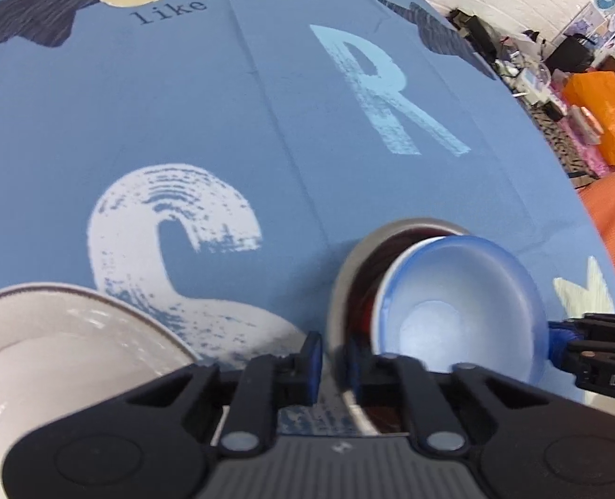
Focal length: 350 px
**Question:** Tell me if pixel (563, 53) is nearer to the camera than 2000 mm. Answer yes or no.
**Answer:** yes

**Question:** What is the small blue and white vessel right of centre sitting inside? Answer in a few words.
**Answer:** A larger bowl with a grey rim

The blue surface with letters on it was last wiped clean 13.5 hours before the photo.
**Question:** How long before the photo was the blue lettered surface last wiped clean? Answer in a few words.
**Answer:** 13.5 hours

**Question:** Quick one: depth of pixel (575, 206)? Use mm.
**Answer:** 395 mm or so.

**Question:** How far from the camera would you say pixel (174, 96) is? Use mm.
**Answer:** That's 237 mm.

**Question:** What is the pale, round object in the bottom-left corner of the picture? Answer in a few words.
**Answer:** A cream dish with a dark rim

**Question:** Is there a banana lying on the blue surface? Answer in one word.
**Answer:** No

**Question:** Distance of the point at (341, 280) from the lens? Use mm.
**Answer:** Approximately 160 mm.

